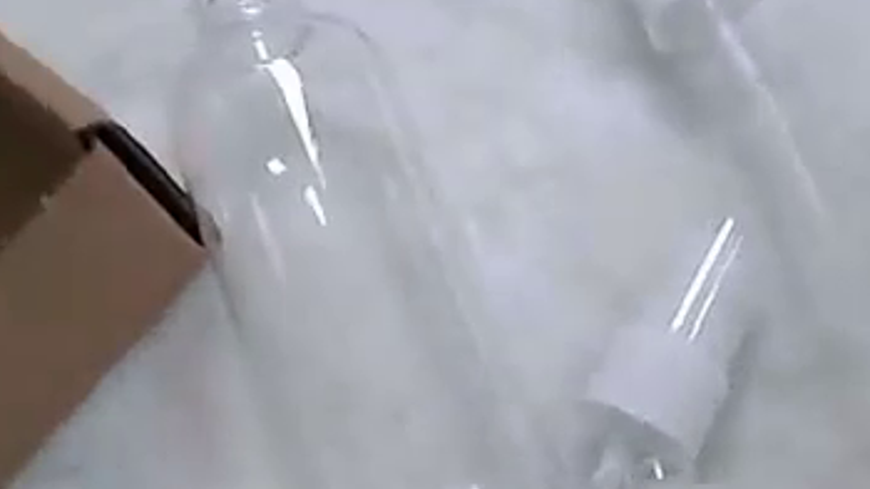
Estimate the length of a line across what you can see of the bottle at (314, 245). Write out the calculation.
Physical size: about 4.7 cm
Opposite edges: (220, 281), (436, 200)
Size in the image = sqrt((436 - 220)^2 + (281 - 200)^2) = 231 px
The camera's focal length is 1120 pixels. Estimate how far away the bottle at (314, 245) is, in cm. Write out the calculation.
Depth = focal length * physical size / size in the image = 1120 * 4.7 / 231 = 22.8 cm
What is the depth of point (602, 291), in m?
0.222
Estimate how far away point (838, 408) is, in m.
0.213
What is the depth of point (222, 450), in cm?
21.5
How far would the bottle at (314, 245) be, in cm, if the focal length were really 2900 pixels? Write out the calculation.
Depth = focal length * physical size / size in the image = 2900 * 4.7 / 231 = 59.0 cm
